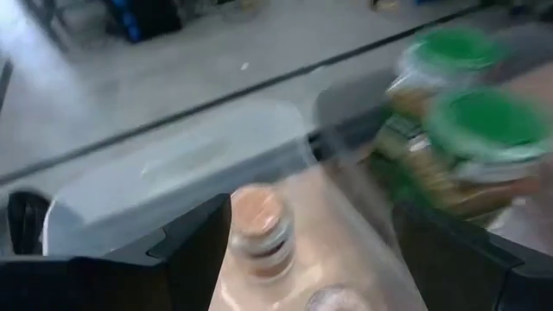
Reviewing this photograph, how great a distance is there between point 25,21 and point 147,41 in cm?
134.4

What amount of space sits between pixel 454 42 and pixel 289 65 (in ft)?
6.146

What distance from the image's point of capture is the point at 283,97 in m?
1.709

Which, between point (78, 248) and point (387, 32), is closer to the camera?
point (78, 248)

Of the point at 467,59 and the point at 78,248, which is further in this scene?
the point at 78,248

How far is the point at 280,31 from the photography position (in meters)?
2.229

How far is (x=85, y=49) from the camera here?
2.353 meters

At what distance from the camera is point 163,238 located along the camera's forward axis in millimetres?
68

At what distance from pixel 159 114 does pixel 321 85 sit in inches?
40.20

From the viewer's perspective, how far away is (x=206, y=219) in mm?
80

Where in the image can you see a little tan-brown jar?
(258,222)

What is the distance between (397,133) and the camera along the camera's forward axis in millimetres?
157

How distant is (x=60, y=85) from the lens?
2.042 m

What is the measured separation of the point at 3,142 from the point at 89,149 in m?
0.613

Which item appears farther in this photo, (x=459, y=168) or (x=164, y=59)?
(x=164, y=59)

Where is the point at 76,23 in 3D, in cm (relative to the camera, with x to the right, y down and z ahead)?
(-193.4, -128.6, 264.2)

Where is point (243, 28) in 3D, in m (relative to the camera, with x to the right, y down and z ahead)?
(-0.296, -1.073, 2.308)

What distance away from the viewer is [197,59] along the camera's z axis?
208.4 centimetres
